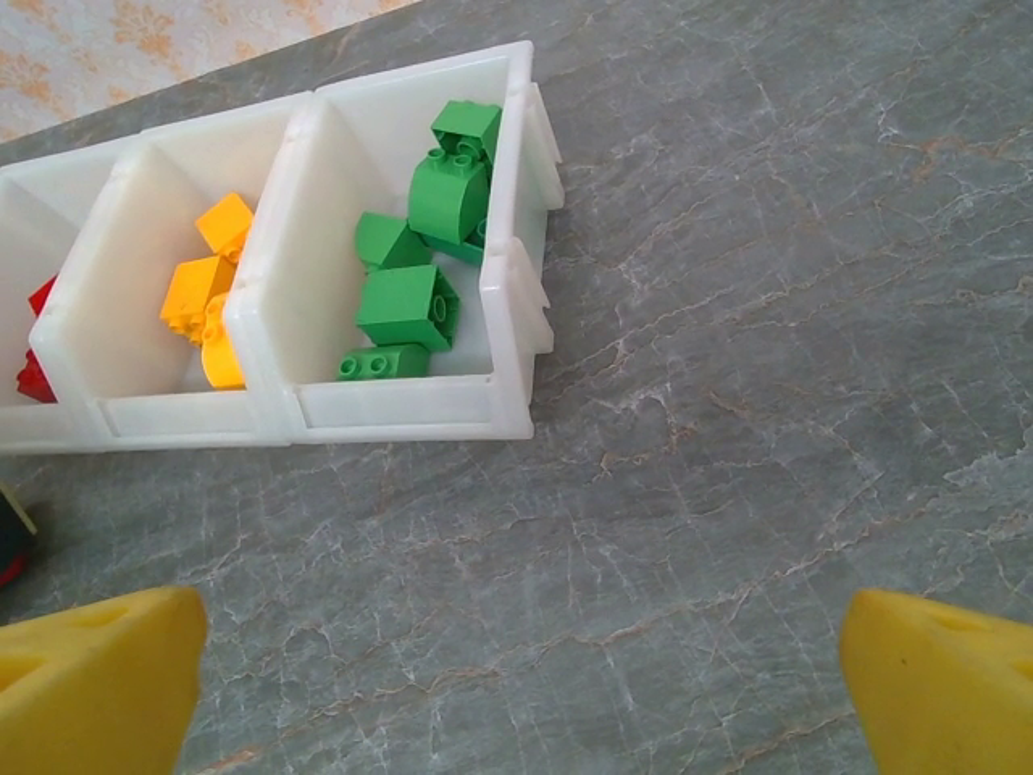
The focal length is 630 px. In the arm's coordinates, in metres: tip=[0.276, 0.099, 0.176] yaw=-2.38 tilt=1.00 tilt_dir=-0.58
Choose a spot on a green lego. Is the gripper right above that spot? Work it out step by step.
Green lego: at (410, 305)
Where the gripper would land: (673, 683)
Gap right in the picture ≈ -0.099 m
Gap up in the picture ≈ 0.160 m
Picture right, in the arm's axes = (cos(yaw), sin(yaw)) = (cos(-2.38), sin(-2.38)) = (-0.724, -0.690)
Picture up, in the arm's axes = (-sin(yaw), cos(yaw)) = (0.690, -0.724)
Move = gap right × picture right + gap up × picture up = -0.099 × (-0.724, -0.690) + 0.160 × (0.690, -0.724) = (0.182, -0.048) m
Target = tip + move = (0.276, 0.099) + (0.182, -0.048) = (0.458, 0.051) m
Length of the move = √(0.182² + (-0.048)²) = 0.188 m
Lined up (within 0.02 m)? 0.188 ≥ 0.02, so no
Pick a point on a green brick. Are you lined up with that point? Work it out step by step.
Green brick: at (449, 184)
Where the gripper would land: (673, 683)
Gap right in the picture ≈ -0.076 m
Gap up in the picture ≈ 0.217 m
Picture right, in the arm's axes = (cos(yaw), sin(yaw)) = (cos(-2.38), sin(-2.38)) = (-0.724, -0.690)
Picture up, in the arm's axes = (-sin(yaw), cos(yaw)) = (0.690, -0.724)
Move = gap right × picture right + gap up × picture up = -0.076 × (-0.724, -0.690) + 0.217 × (0.690, -0.724) = (0.205, -0.105) m
Target = tip + move = (0.276, 0.099) + (0.205, -0.105) = (0.481, -0.006) m
Length of the move = √(0.205² + (-0.105)²) = 0.230 m
Lined up (within 0.02 m)? 0.230 ≥ 0.02, so no
